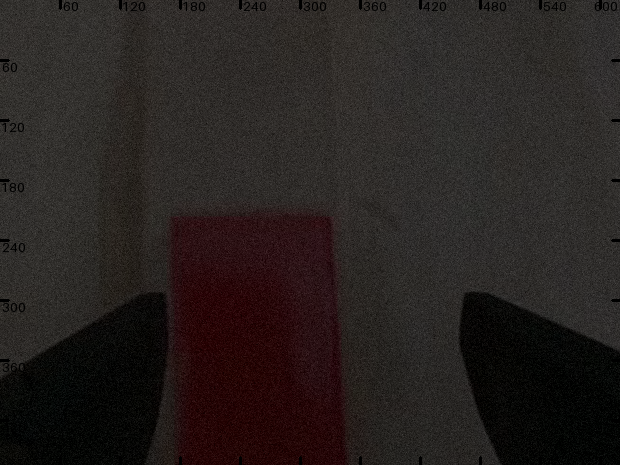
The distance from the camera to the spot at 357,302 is 14cm.
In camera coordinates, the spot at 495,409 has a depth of 10cm.
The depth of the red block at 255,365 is 12cm.
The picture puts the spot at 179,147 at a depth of 14cm.
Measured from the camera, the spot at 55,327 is 13cm away.
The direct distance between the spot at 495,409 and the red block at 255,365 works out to 5cm.
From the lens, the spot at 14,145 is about 14cm away.
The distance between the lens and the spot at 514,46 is 16cm.
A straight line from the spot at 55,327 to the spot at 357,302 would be 7cm long.
